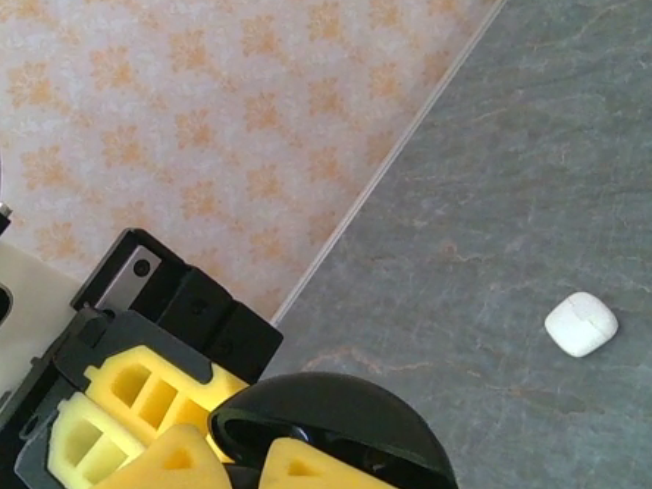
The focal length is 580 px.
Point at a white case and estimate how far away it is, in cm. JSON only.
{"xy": [580, 326], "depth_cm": 43.6}
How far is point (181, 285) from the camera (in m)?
0.196
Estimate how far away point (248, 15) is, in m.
0.711
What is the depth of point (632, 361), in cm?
41.5
